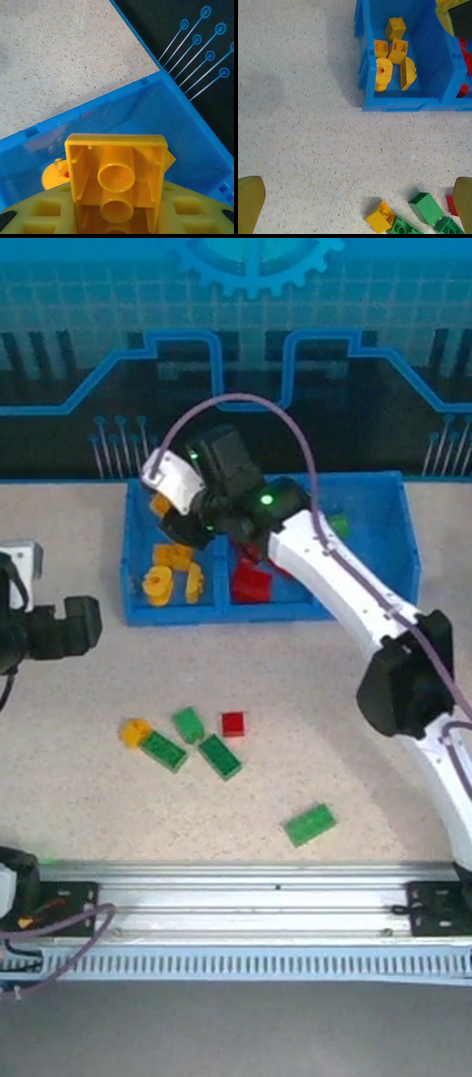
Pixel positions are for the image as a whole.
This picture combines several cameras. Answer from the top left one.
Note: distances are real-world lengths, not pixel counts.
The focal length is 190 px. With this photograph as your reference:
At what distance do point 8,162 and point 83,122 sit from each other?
0.082m

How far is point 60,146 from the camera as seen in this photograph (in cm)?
23.3

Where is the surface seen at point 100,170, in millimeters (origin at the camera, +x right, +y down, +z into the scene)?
(-6, 18, 65)

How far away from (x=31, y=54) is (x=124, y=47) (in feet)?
0.595

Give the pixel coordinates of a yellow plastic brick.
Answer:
[117, 165]

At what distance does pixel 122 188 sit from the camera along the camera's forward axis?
6.7cm

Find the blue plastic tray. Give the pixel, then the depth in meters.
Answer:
(104, 117), 0.237 meters

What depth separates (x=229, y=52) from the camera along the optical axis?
0.295m

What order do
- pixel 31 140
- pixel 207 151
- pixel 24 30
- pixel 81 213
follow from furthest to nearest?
pixel 24 30 → pixel 207 151 → pixel 31 140 → pixel 81 213

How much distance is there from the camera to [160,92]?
0.247 meters

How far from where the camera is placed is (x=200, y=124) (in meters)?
0.220

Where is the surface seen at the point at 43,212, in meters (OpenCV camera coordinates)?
(-0.028, 0.036, 0.070)

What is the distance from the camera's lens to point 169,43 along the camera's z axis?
15.06 inches

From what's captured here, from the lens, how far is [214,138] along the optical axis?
0.708 feet

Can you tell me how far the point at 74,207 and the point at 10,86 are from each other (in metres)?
0.289

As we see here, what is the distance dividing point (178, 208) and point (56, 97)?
0.910 ft

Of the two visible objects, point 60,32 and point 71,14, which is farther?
point 71,14

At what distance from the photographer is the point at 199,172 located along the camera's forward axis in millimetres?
243

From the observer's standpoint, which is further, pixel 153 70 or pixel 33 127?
pixel 153 70
